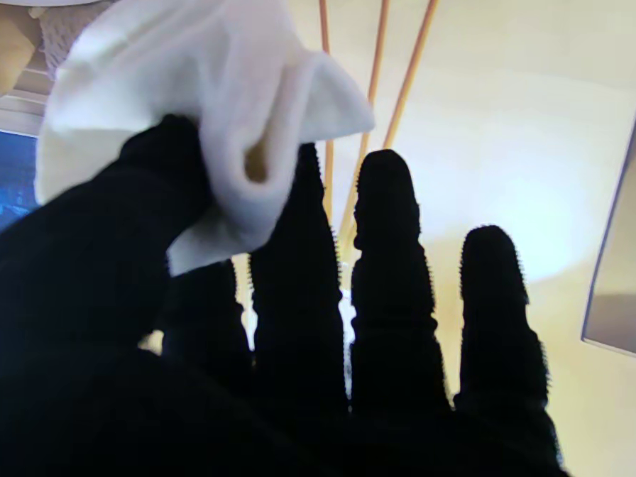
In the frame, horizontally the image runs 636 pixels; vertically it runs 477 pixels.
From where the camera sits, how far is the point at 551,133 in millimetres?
458

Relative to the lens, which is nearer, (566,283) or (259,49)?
(259,49)

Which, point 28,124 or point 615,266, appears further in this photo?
point 28,124

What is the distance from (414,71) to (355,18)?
0.368ft

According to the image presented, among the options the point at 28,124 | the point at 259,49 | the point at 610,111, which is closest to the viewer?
the point at 259,49

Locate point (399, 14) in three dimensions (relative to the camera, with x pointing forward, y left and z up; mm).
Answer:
(500, -104, 286)

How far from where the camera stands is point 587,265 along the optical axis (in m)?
0.465

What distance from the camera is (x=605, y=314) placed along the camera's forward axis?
46.5 centimetres

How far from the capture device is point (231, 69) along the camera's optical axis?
9.5cm

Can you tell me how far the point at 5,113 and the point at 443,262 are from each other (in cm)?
76.6

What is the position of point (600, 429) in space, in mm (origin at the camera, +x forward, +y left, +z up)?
(477, -339, -230)

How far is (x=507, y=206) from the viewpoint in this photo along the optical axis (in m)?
0.488

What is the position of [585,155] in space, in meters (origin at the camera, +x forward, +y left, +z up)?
(0.449, -0.301, 0.093)

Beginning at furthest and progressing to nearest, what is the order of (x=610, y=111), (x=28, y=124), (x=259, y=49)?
(x=28, y=124), (x=610, y=111), (x=259, y=49)

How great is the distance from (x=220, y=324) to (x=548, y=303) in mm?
483

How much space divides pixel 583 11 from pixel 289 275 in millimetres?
495

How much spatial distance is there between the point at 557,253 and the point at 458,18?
1.002ft

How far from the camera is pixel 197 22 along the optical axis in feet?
0.333

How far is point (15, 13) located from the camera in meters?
0.675

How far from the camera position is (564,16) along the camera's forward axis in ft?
1.411

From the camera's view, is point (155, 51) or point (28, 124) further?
point (28, 124)

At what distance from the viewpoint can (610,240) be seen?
454 mm

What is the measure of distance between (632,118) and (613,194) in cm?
8.2
